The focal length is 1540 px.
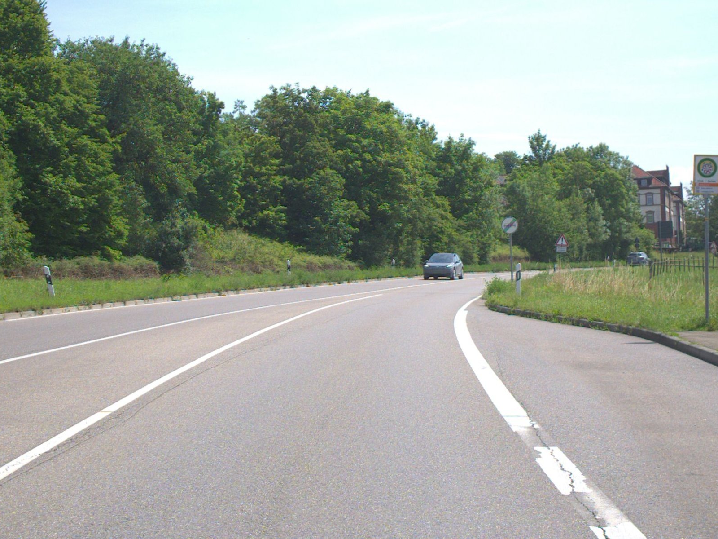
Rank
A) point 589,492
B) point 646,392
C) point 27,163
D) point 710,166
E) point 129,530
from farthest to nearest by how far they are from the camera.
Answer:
1. point 27,163
2. point 710,166
3. point 646,392
4. point 589,492
5. point 129,530

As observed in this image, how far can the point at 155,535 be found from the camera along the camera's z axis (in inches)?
328

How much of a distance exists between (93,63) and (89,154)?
829 centimetres

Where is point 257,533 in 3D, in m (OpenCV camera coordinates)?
(-0.55, 1.43, 8.39)

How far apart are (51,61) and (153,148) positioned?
9.71 metres

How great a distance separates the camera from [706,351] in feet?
73.8

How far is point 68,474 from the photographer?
10642 millimetres

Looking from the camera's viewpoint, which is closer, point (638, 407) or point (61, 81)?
point (638, 407)

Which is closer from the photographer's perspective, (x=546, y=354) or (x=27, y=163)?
(x=546, y=354)

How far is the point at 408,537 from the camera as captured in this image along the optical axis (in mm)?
8421

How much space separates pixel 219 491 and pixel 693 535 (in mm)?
3113

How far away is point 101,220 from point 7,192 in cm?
1403

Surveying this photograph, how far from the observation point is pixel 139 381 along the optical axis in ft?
59.5

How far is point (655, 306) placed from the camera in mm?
30601

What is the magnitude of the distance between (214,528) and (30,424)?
5634 millimetres

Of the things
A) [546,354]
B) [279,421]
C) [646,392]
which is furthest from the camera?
[546,354]

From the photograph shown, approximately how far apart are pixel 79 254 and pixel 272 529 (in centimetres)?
5502

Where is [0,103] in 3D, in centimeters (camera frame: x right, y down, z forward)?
(-1323, -608, 5652)

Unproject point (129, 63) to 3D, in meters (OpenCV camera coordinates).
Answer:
(-10.07, -8.97, 67.12)

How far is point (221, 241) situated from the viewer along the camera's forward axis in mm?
74466

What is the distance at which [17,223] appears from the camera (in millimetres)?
49798

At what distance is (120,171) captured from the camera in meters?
62.9

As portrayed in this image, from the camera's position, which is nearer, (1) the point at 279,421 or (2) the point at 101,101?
(1) the point at 279,421
